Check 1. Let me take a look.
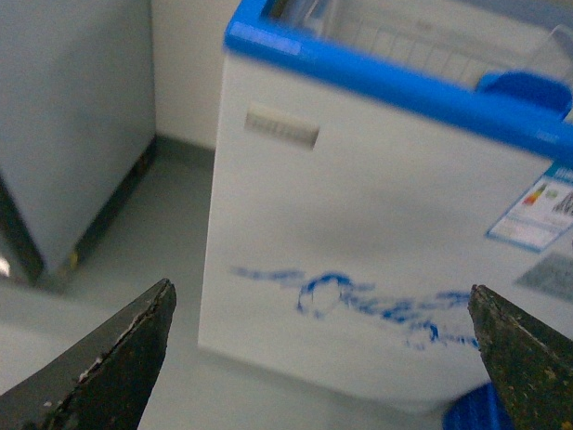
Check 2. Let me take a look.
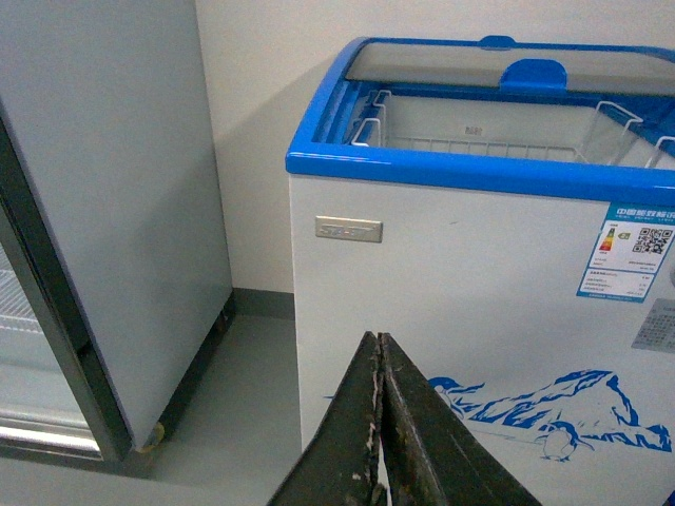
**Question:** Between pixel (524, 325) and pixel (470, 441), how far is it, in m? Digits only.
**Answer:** 0.430

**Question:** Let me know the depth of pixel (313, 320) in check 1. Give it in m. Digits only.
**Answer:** 0.482

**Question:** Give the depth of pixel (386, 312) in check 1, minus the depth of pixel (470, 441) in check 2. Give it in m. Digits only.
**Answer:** 0.375

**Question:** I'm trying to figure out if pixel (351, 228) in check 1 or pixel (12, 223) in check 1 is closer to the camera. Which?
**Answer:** pixel (351, 228) in check 1

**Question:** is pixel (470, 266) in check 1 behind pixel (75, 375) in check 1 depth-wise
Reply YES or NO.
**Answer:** YES

